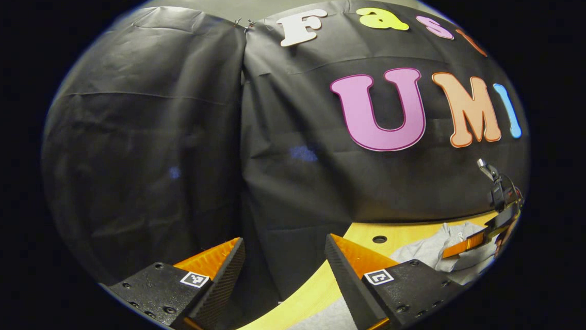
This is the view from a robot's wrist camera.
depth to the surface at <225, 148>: 54.5 cm
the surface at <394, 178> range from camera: 50.6 cm
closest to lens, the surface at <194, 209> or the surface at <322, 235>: the surface at <194, 209>
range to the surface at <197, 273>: 6.8 cm
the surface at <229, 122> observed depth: 56.5 cm
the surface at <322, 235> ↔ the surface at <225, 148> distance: 54.1 cm
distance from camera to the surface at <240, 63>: 60.7 cm
